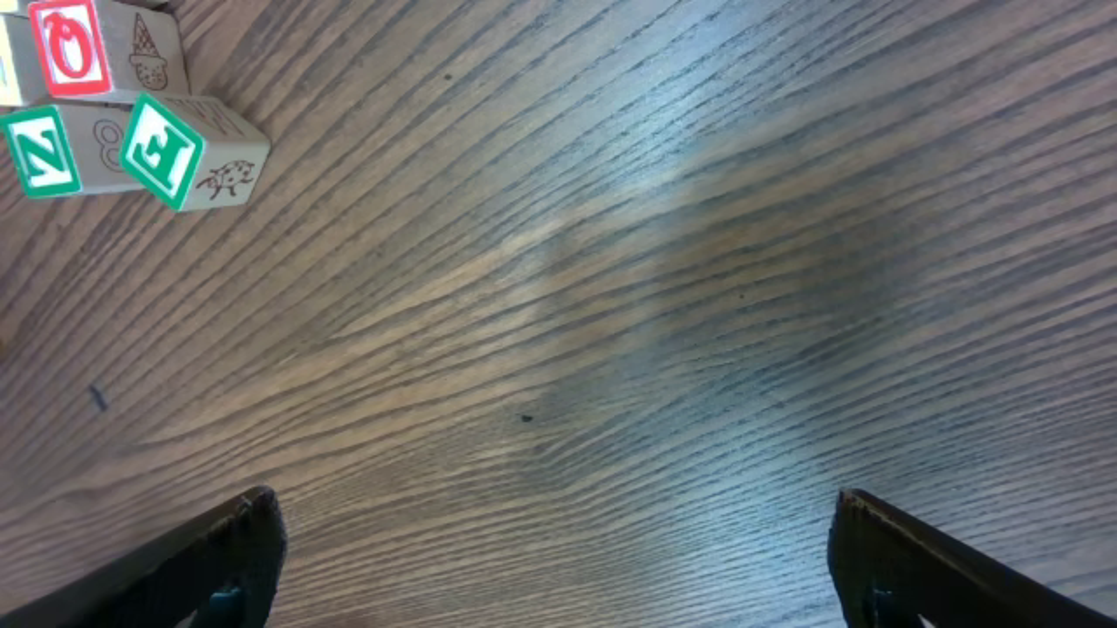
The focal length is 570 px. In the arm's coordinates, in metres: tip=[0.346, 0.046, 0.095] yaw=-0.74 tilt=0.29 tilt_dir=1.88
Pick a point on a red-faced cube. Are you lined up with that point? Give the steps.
Red-faced cube: pixel (107, 42)
Where the gripper would land: (633, 330)
Gap right in the image: about -0.173 m
Gap up in the image: about 0.093 m
Image right, in the arm's axes = (cos(yaw), sin(yaw)) = (cos(-0.74), sin(-0.74)) = (0.738, -0.674)
Image up, in the arm's axes = (-sin(yaw), cos(yaw)) = (0.674, 0.738)
Move = gap right * image right + gap up * image up = -0.173 * (0.738, -0.674) + 0.093 * (0.674, 0.738) = (-0.065, 0.185) m
New position = tip + move = (0.346, 0.046) + (-0.065, 0.185) = (0.281, 0.231) m
Length of the move = sqrt((-0.065)^2 + 0.185^2) = 0.196 m
Lined up (within 0.02 m)? 0.196 >= 0.02, so no
